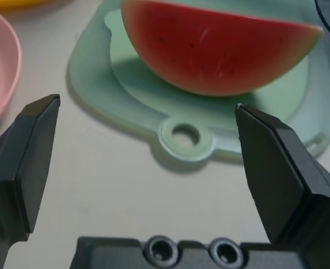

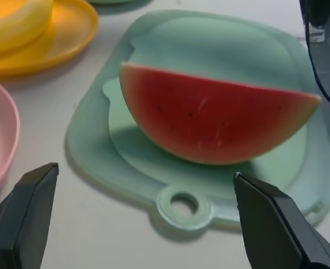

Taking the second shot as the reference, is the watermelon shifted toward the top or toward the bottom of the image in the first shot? toward the top
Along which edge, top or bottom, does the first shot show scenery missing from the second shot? bottom
